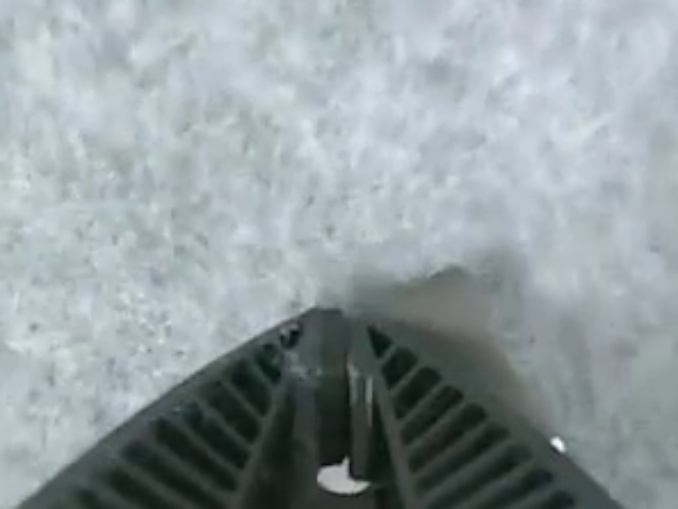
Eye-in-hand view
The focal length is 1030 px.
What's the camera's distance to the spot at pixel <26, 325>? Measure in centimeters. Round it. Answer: 13 cm
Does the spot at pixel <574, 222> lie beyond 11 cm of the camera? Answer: yep
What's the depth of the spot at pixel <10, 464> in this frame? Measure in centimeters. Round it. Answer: 13 cm
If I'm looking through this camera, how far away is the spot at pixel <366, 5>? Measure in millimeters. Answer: 135 mm
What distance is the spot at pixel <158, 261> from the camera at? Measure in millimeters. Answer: 134 mm
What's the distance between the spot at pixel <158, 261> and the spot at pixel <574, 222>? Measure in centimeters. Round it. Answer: 6 cm
